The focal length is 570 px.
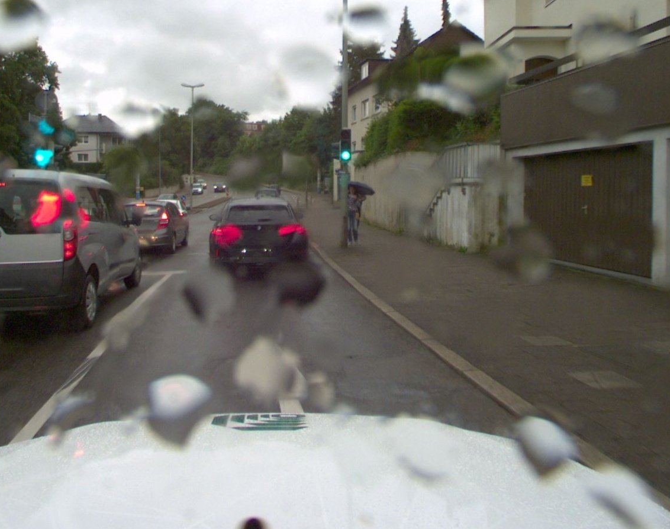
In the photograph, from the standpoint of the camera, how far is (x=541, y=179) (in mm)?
12967

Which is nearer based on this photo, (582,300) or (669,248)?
(582,300)

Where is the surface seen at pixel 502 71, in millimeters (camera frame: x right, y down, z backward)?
(5156, -6036, -18448)

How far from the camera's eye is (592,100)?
34.6ft

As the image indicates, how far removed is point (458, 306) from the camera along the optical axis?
7.79 metres

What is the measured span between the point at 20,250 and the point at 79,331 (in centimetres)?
107

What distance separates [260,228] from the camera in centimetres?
966

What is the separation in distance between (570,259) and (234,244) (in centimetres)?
668

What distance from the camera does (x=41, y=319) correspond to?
575 centimetres

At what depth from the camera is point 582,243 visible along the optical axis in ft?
38.2

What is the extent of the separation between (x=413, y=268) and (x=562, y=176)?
352 cm

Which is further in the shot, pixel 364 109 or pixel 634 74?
pixel 364 109

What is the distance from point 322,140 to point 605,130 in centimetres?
6382

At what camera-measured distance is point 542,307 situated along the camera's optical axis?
771 centimetres

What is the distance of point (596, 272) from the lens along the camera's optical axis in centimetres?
1086

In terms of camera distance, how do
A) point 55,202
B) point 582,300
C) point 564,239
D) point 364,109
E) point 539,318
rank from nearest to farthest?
point 55,202, point 539,318, point 582,300, point 564,239, point 364,109

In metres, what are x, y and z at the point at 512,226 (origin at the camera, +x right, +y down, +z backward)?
(3.91, -0.90, -13.68)

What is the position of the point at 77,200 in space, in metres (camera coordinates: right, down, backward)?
(-2.88, -0.69, -6.02)

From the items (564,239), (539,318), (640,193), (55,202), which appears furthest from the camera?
(564,239)

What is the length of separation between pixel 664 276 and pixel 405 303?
13.6 feet

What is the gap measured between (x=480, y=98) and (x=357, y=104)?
2903 cm

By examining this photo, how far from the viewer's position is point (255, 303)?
319 inches

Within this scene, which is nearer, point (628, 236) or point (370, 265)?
point (628, 236)
